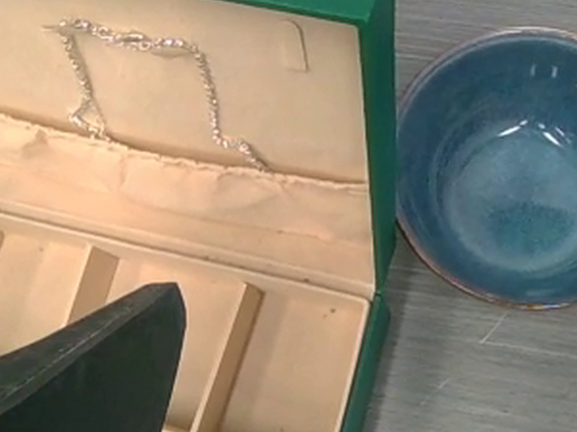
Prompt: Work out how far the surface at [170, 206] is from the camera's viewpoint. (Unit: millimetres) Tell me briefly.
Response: The range from the camera to the surface at [170, 206] is 364 mm.

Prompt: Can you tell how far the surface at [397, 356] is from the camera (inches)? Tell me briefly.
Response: Looking through the camera, the surface at [397, 356] is about 15.4 in away.

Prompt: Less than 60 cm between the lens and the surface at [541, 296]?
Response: yes

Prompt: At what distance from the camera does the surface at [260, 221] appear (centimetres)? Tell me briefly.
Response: Relative to the camera, the surface at [260, 221] sits at a depth of 35.5 cm.

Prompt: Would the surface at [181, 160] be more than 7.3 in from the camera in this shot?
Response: yes

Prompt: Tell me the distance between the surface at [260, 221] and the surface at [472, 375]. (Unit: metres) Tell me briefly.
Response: The distance from the surface at [260, 221] to the surface at [472, 375] is 0.136 m.

